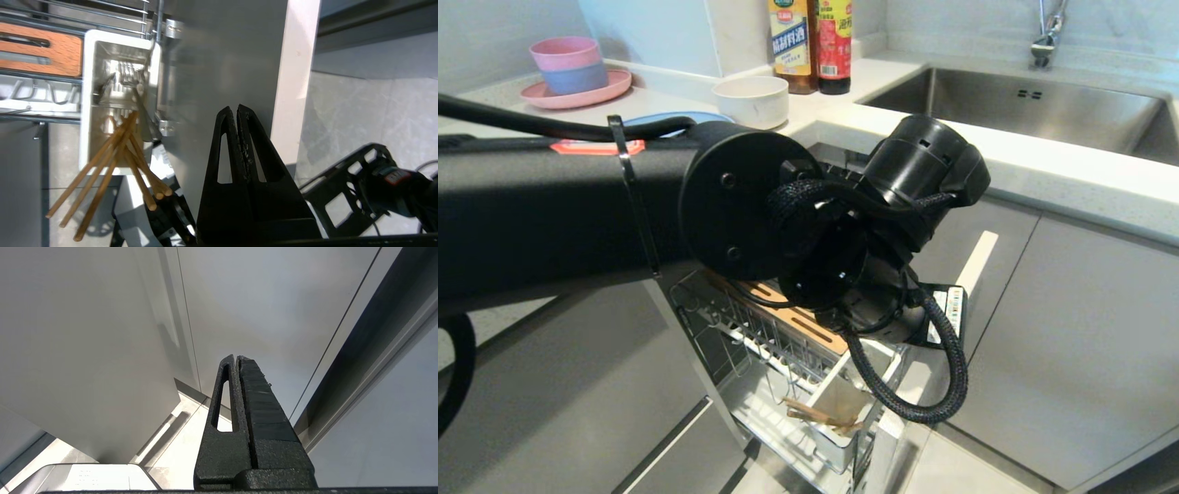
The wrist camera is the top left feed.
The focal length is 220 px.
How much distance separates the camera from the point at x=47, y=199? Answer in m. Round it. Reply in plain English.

It's about 0.74 meters away.

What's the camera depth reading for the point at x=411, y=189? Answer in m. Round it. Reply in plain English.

0.37 meters or so.

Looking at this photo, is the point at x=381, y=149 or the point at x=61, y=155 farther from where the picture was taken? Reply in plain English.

I think the point at x=61, y=155.

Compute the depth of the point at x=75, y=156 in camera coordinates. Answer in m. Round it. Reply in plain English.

It's 0.78 meters away.

